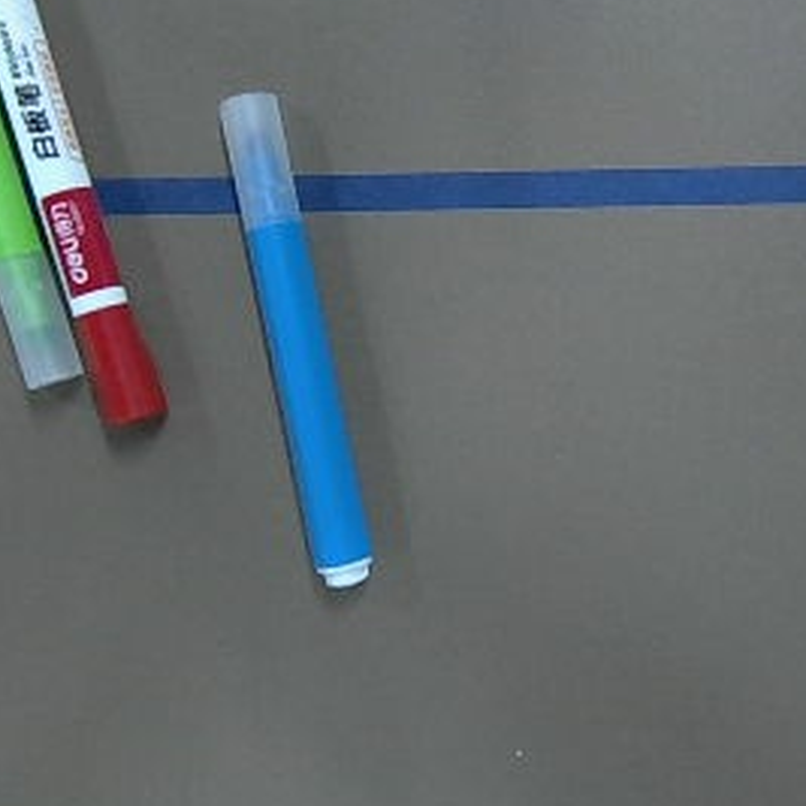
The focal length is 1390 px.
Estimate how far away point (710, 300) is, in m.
0.375
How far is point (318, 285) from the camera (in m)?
0.381
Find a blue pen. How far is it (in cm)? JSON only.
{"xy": [255, 140], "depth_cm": 36.9}
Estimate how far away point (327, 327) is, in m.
0.380
